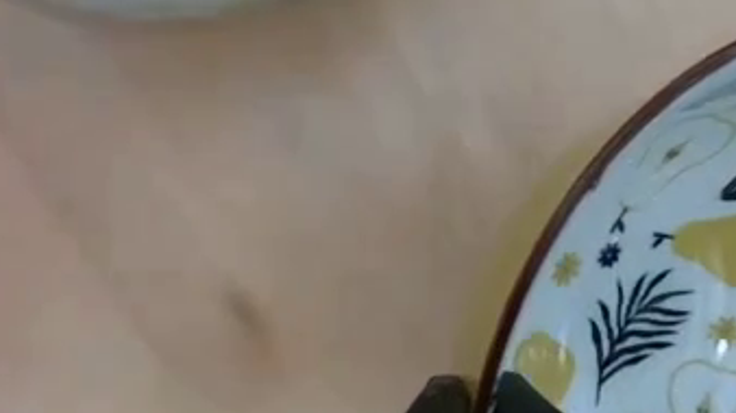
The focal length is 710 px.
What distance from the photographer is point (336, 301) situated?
0.618ft

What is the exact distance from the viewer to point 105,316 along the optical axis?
0.604 feet

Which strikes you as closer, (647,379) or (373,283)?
(647,379)

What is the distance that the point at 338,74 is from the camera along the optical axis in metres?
0.19

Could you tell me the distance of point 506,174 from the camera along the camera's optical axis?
0.19m

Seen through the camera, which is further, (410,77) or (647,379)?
(410,77)

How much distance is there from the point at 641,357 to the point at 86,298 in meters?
0.14

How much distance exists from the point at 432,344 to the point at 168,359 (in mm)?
70

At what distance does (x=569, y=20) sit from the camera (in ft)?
0.64

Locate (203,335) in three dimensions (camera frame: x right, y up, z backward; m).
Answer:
(-0.043, -0.034, -0.186)

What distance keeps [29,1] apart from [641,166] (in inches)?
5.95

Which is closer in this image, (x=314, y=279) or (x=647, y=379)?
(x=647, y=379)

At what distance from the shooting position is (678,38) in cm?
19.6

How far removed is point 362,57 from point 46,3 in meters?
0.08

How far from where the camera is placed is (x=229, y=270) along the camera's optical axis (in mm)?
187

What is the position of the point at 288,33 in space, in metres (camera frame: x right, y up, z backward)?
(-0.020, 0.044, -0.189)

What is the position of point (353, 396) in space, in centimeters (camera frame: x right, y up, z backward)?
(-0.4, -5.2, -18.9)

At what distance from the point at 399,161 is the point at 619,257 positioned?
7.2 cm

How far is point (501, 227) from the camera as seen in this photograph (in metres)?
0.19

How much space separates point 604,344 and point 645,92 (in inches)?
3.55

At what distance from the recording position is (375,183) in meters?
0.19
